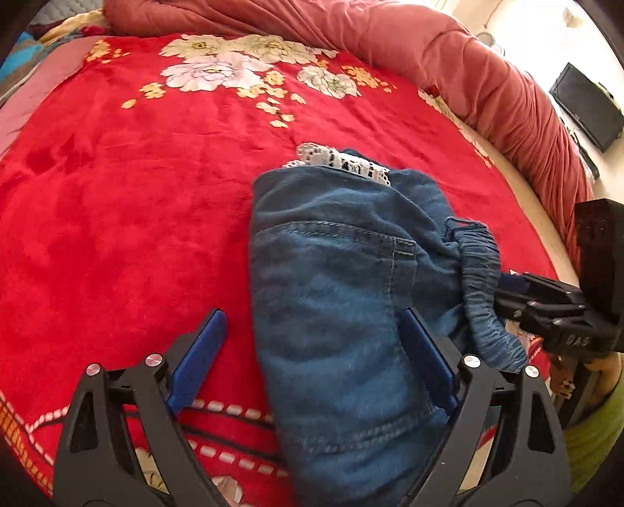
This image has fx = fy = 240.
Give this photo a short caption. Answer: Robot gripper over folded denim on a bed
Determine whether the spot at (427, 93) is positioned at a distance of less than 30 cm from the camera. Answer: no
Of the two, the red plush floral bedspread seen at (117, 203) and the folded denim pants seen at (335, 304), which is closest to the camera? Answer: the folded denim pants
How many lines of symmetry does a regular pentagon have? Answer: A regular pentagon has five lines of symmetry.
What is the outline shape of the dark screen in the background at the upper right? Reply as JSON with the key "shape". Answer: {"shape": "rectangular"}
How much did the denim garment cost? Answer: Can't tell from the photo
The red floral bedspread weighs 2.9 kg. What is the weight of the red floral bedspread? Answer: 2.9 kg
